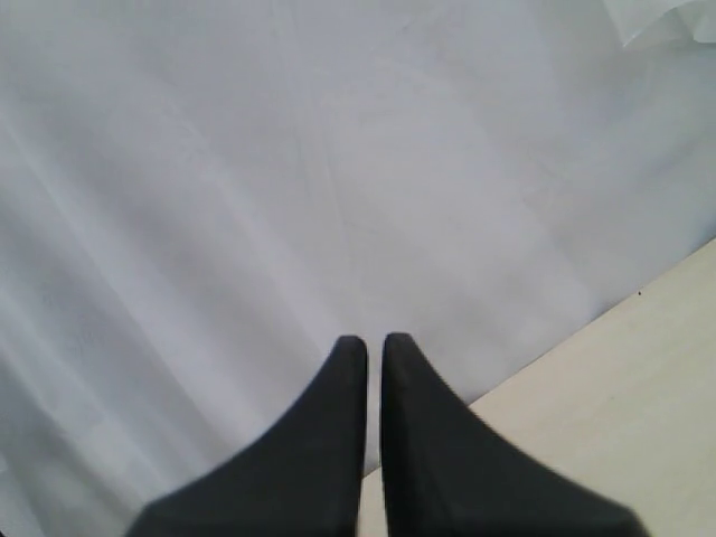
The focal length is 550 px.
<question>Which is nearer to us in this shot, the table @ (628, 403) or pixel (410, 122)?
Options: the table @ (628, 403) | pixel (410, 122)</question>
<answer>the table @ (628, 403)</answer>
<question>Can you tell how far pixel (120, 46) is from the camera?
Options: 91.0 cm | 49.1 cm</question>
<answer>49.1 cm</answer>
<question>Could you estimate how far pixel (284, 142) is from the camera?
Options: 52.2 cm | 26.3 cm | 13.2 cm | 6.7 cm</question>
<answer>52.2 cm</answer>
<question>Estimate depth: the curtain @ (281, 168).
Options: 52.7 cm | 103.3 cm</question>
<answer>52.7 cm</answer>
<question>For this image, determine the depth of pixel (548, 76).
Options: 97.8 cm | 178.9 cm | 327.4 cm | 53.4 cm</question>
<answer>53.4 cm</answer>
